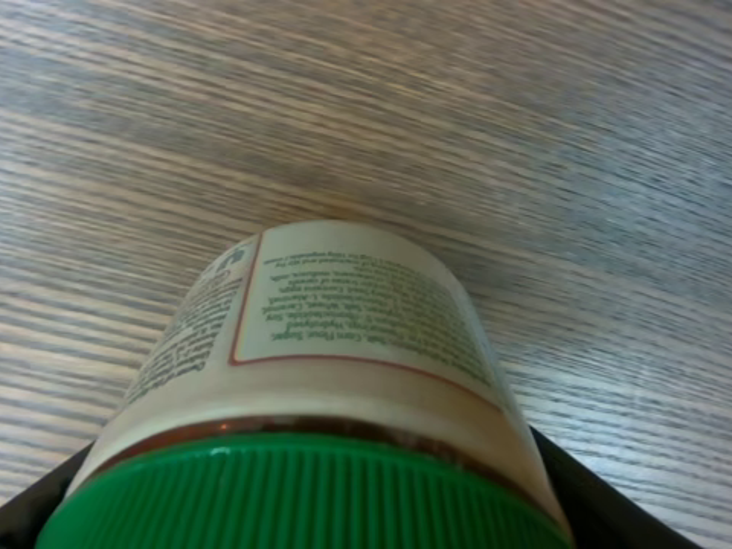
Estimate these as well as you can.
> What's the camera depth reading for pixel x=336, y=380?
about 6.3 centimetres
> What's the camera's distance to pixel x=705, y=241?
about 14.3 centimetres
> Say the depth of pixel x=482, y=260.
about 14.0 centimetres
